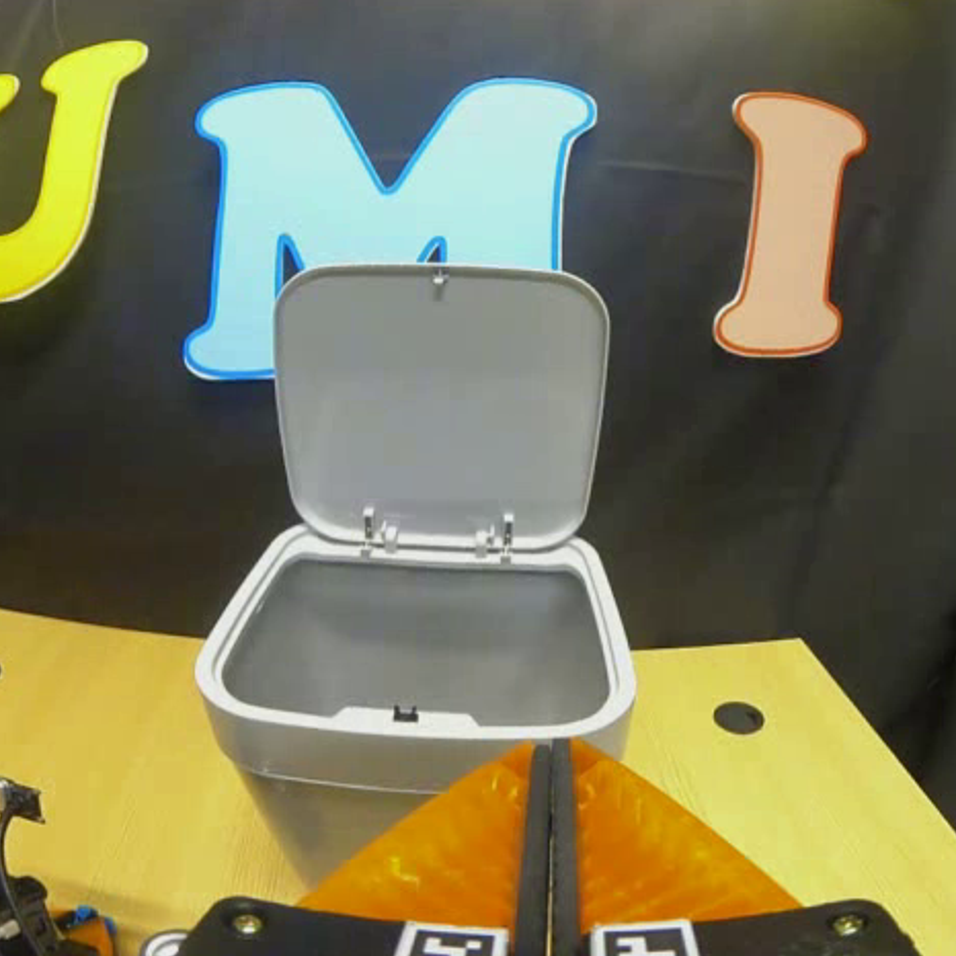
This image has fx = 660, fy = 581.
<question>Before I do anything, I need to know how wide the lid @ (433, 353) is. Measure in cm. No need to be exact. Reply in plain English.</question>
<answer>The span of the lid @ (433, 353) from edge to edge is 19cm.</answer>
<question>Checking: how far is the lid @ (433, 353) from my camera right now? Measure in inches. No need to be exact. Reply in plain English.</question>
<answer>The depth of the lid @ (433, 353) is 14in.</answer>
